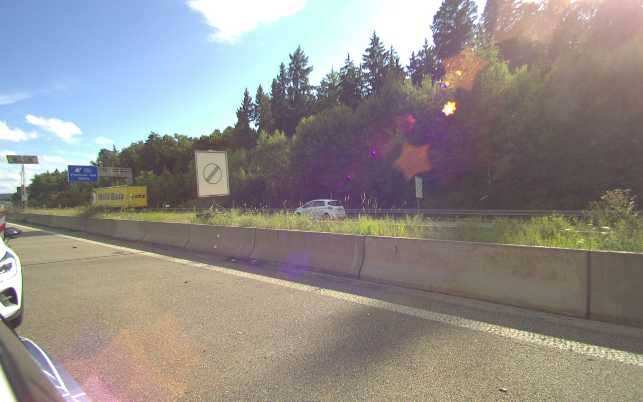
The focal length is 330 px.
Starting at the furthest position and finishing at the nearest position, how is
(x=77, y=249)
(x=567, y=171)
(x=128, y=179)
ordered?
(x=128, y=179) > (x=567, y=171) > (x=77, y=249)

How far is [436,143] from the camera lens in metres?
28.9

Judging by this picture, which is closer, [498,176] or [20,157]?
[498,176]

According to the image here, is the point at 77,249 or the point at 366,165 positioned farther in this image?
the point at 366,165

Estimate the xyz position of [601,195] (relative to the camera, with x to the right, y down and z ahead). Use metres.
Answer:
(17.64, -0.28, 20.69)

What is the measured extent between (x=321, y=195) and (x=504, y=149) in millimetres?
19856

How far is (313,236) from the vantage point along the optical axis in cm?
755

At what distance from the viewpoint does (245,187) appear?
42.3m

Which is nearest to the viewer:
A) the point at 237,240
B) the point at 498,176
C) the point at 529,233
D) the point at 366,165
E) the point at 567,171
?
the point at 529,233

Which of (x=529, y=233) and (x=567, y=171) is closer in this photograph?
(x=529, y=233)

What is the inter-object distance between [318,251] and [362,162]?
2417 centimetres

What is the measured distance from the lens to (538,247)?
186 inches

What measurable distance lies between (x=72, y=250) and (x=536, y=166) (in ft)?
86.0

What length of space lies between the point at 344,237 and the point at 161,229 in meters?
8.54

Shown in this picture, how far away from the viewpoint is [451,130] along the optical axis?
82.8 ft

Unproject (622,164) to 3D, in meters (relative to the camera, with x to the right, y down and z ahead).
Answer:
(17.30, -1.95, 18.91)

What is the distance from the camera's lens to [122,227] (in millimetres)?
15304

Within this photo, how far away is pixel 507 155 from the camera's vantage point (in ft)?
75.6

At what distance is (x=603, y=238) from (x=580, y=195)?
20.6 metres

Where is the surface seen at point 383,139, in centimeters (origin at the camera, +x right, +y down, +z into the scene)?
(637, -552, 3163)

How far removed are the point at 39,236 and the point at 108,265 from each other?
12.9m

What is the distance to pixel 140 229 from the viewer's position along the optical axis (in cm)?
1402

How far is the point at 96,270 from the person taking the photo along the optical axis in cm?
777
